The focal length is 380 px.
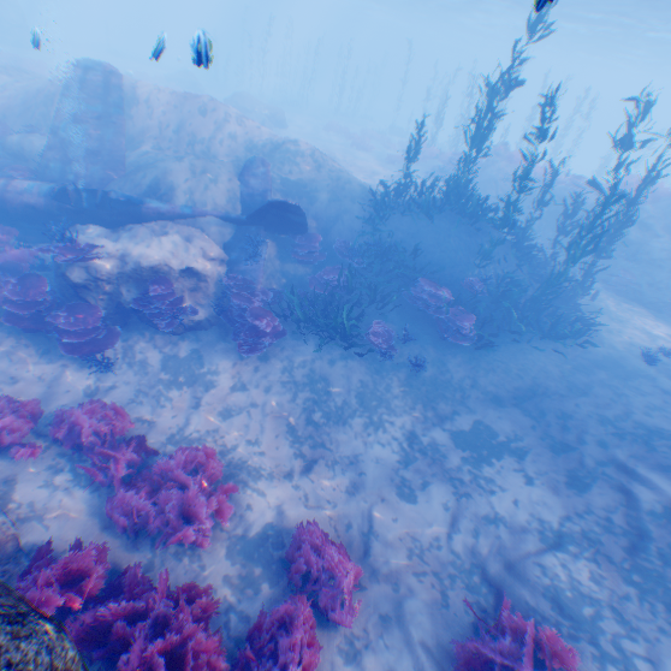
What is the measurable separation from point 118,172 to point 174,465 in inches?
435

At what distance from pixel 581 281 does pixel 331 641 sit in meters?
12.9

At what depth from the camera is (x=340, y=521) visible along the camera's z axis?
25.0 ft

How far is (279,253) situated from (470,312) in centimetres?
646

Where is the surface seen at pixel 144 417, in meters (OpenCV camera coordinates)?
(-4.34, 1.85, 8.70)

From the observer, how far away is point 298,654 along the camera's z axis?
519 cm

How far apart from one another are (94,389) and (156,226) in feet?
17.2

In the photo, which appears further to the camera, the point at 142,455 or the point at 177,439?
the point at 177,439

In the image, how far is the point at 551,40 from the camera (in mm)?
45745

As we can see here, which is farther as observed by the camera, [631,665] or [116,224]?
[116,224]

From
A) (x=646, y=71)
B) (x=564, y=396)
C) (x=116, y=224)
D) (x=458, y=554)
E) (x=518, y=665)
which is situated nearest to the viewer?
(x=518, y=665)

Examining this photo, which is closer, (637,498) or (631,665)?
(631,665)

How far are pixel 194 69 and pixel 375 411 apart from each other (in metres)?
67.7

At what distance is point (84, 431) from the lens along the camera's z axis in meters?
7.34

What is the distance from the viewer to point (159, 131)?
15.4m

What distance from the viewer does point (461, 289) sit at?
490 inches

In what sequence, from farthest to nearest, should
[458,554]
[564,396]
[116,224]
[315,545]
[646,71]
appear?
[646,71]
[116,224]
[564,396]
[458,554]
[315,545]

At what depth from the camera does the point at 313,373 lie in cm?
1059

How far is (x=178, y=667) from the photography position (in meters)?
4.42

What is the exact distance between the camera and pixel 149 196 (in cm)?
1207

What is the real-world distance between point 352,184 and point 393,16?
60.9 metres

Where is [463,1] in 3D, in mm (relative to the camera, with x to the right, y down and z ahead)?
(12470, -32657, 36420)

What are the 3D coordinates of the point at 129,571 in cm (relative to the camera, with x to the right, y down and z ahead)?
(-269, 306, 508)
